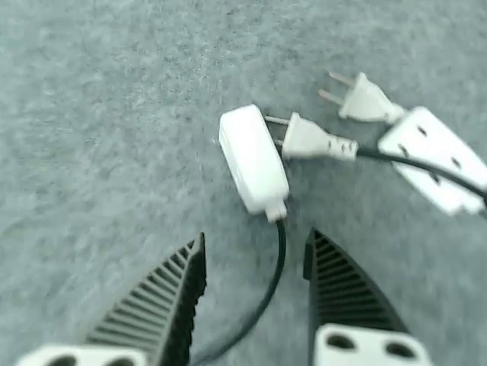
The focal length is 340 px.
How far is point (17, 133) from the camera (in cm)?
15.8
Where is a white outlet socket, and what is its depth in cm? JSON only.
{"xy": [421, 137], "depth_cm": 15.3}
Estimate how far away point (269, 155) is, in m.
0.148
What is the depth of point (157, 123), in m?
0.159
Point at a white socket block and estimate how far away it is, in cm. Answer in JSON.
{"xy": [254, 162], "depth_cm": 14.7}
